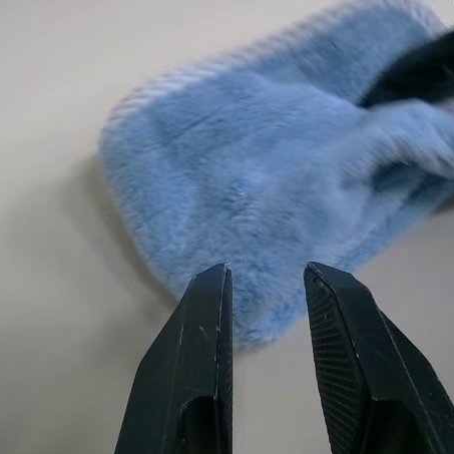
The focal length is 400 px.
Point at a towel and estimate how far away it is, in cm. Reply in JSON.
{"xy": [293, 170], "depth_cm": 15.2}
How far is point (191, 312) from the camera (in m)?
0.07
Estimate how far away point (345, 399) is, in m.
0.07
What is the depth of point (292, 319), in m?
0.14
